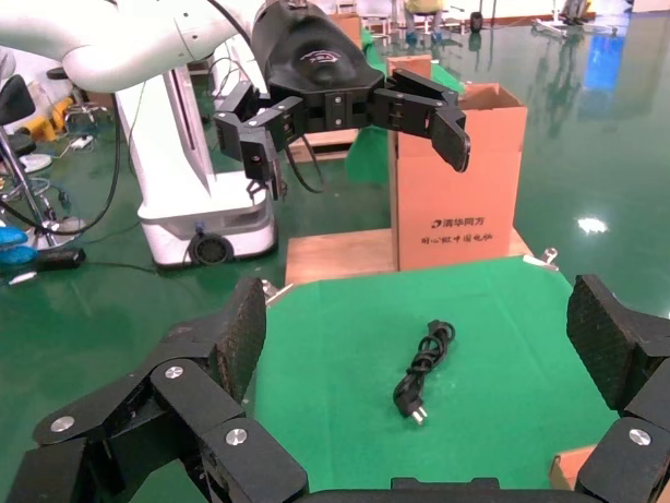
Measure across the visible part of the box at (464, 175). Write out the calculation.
Actual size ≈ 39.9 cm
Edge pixels: (391, 179), (518, 173)
Apparent size = √((518 - 391)² + (179 - 173)²) = 127 px
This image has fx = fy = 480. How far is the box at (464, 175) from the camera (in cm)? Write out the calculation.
Depth = focal length × actual size / apparent size = 480 × 39.9 / 127 = 150.8 cm
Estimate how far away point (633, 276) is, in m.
1.877
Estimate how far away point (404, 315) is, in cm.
84.6
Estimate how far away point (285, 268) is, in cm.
210.8
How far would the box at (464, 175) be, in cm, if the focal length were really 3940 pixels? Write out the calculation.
Depth = focal length × actual size / apparent size = 3940 × 39.9 / 127 = 1237.8 cm
